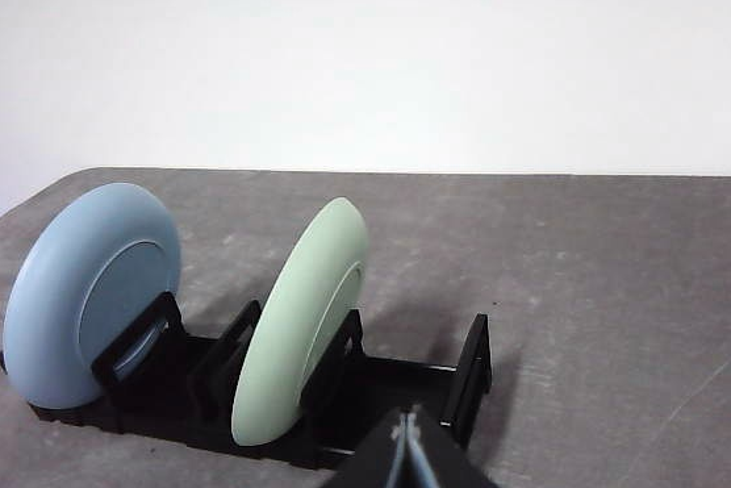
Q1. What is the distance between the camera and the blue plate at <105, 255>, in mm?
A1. 450 mm

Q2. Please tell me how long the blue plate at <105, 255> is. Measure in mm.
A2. 183 mm

